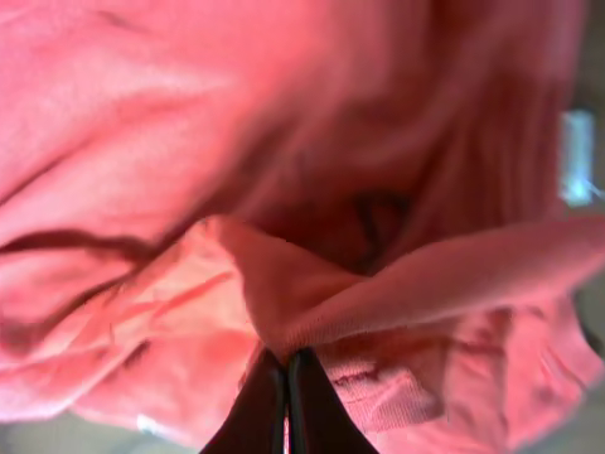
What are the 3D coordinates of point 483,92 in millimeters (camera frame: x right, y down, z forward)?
(65, -48, 150)

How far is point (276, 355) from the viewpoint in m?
0.087

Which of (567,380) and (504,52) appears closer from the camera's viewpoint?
(504,52)

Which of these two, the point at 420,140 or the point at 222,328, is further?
the point at 222,328

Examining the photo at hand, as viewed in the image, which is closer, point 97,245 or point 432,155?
point 432,155

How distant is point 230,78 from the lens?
0.514 ft

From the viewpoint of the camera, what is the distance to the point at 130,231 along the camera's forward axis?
0.190 m

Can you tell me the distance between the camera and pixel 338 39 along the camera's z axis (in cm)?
14.7

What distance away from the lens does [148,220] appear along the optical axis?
0.187 m

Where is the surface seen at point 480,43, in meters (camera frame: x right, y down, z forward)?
(0.061, -0.063, 0.143)

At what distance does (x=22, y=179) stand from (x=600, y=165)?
0.241 meters

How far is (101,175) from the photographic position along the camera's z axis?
178mm

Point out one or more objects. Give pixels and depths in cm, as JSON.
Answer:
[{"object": "white tag", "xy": [576, 159], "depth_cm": 15.1}, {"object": "red-orange T-shirt", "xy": [135, 126], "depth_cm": 16.8}]

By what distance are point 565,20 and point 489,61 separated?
0.024m

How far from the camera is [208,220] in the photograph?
0.178 metres

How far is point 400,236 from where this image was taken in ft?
0.556

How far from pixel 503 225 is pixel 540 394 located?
0.077 m

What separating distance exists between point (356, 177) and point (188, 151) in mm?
71
